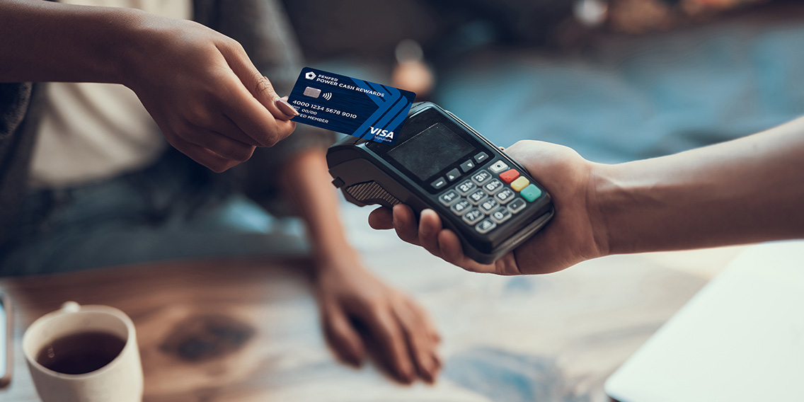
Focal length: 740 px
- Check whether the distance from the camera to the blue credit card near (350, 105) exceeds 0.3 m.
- yes
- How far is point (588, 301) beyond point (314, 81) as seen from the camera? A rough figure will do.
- 0.21 m
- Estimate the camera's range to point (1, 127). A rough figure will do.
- 0.58 m
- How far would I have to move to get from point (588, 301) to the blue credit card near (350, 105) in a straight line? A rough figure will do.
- 0.33 m
